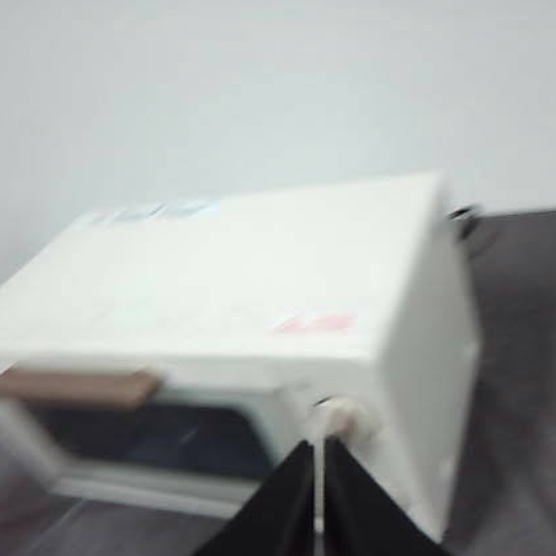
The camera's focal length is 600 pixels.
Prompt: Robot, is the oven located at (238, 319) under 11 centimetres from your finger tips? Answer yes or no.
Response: no

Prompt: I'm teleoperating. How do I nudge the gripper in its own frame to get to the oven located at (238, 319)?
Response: 4.8 centimetres to the left, 6.1 centimetres down and 23.3 centimetres forward

